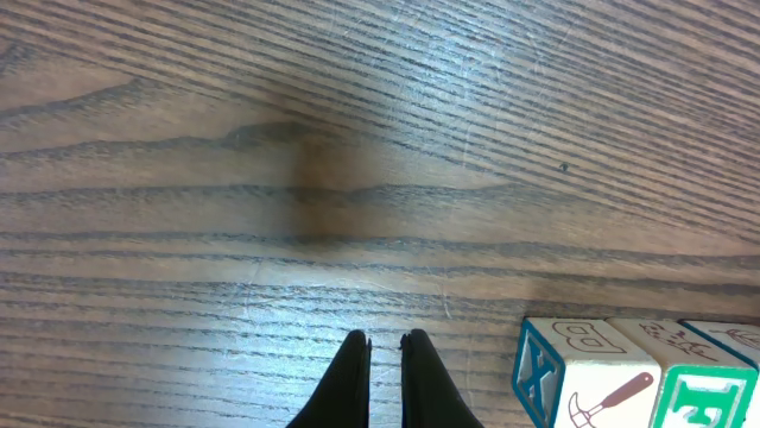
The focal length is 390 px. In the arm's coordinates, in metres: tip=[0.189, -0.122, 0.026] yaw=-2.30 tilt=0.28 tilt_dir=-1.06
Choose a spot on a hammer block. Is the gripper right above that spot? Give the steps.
Hammer block: at (584, 375)
Going straight down, the gripper lands at: (368, 293)
Offset right in the picture ≈ 0.061 m
Offset up in the picture ≈ -0.015 m
Picture right, in the arm's axes = (cos(yaw), sin(yaw)) = (cos(-2.30), sin(-2.30)) = (-0.666, -0.746)
Picture up, in the arm's axes = (-sin(yaw), cos(yaw)) = (0.746, -0.666)
Move = offset right · picture right + offset up · picture up = 0.061 · (-0.666, -0.746) + (-0.015) · (0.746, -0.666) = (-0.052, -0.036) m
Target = tip + move = (0.189, -0.122) + (-0.052, -0.036) = (0.137, -0.158) m
Distance to move = √((-0.052)² + (-0.036)²) = 0.063 m
Lined up (within 0.02 m)? 0.063 ≥ 0.02, so no
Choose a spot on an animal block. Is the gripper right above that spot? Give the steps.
Animal block: at (708, 379)
Going straight down, the gripper lands at: (368, 293)
Offset right in the picture ≈ 0.100 m
Offset up in the picture ≈ -0.018 m
Picture right, in the arm's axes = (cos(yaw), sin(yaw)) = (cos(-2.30), sin(-2.30)) = (-0.666, -0.746)
Picture up, in the arm's axes = (-sin(yaw), cos(yaw)) = (0.746, -0.666)
Move = offset right · picture right + offset up · picture up = 0.100 · (-0.666, -0.746) + (-0.018) · (0.746, -0.666) = (-0.080, -0.063) m
Target = tip + move = (0.189, -0.122) + (-0.080, -0.063) = (0.109, -0.185) m
Distance to move = √((-0.080)² + (-0.063)²) = 0.102 m
Lined up (within 0.02 m)? 0.102 ≥ 0.02, so no
